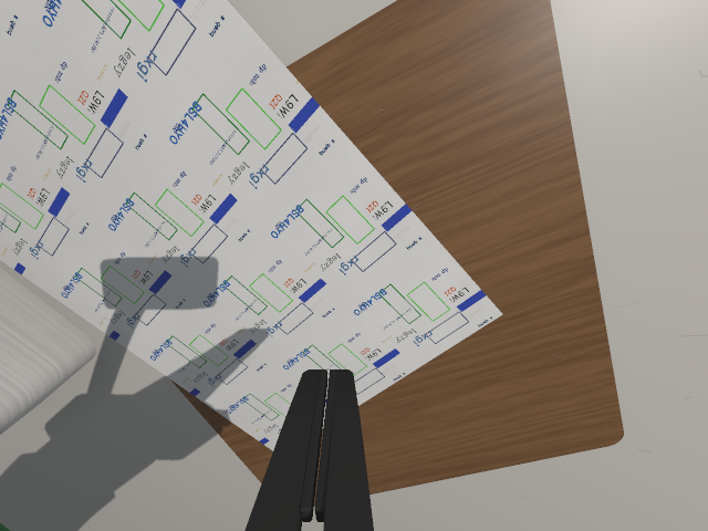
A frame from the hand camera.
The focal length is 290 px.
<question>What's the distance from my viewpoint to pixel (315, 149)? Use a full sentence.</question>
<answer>Pixel (315, 149) is at a depth of 14.7 cm.</answer>
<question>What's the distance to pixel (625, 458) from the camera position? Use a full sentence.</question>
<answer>The camera's distance to pixel (625, 458) comes out to 22.2 cm.</answer>
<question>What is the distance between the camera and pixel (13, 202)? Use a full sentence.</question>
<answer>From where the picture was taken, pixel (13, 202) is about 17.0 cm away.</answer>
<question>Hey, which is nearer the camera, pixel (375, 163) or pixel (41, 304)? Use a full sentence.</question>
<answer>Weighing pixel (375, 163) against pixel (41, 304) for camera distance, the nearer is pixel (375, 163).</answer>
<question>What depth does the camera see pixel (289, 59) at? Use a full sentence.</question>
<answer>The camera sees pixel (289, 59) at a depth of 13.5 cm.</answer>
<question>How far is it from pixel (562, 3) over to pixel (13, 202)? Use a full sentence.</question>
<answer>The straight-line distance between pixel (562, 3) and pixel (13, 202) is 29.6 cm.</answer>
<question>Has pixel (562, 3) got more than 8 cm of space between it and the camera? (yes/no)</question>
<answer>yes</answer>
